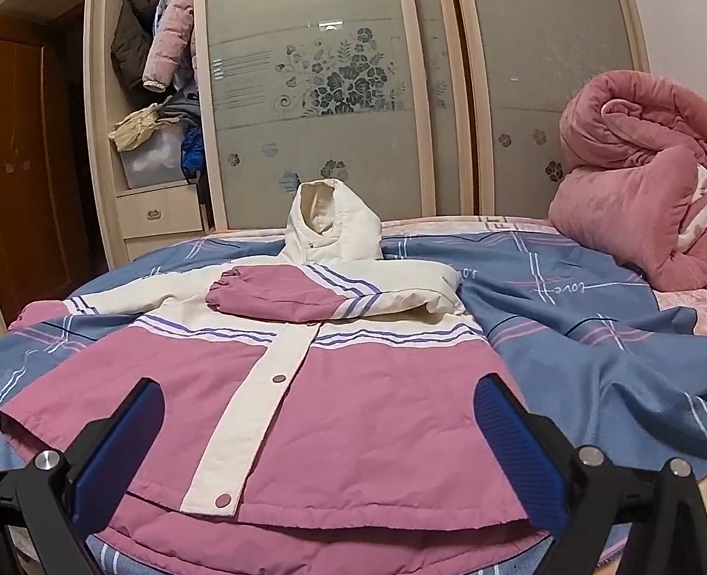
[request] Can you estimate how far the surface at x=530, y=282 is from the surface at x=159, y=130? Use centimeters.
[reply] 142.4
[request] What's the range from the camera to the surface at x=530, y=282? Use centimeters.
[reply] 65.7
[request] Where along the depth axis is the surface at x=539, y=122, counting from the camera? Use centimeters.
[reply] 112.9
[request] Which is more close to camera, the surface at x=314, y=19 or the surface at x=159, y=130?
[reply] surface at x=314, y=19
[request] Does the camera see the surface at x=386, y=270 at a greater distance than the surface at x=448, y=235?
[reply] Nope
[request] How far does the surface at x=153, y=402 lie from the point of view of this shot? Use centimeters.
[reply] 9.9
